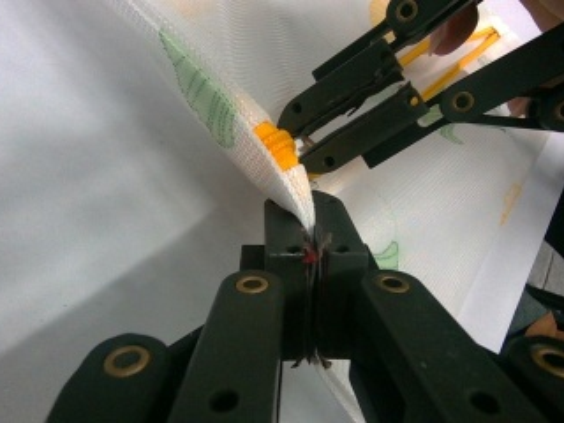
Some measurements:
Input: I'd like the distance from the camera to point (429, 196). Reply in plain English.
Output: In camera coordinates, point (429, 196) has a depth of 0.207 m.
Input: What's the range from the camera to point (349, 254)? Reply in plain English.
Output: The range from the camera to point (349, 254) is 0.076 m.
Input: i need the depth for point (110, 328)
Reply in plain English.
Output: The depth of point (110, 328) is 0.113 m.
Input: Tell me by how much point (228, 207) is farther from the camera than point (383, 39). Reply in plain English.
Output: From the viewpoint, point (228, 207) is farther than point (383, 39) by approximately 0.029 m.
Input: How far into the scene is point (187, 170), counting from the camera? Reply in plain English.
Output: From the viewpoint of this photo, point (187, 170) is 0.145 m away.
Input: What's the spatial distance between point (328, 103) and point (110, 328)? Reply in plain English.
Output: In the real scene, point (328, 103) and point (110, 328) are separated by 0.098 m, point to point.
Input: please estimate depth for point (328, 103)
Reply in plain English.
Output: Point (328, 103) has a depth from the camera of 0.124 m.
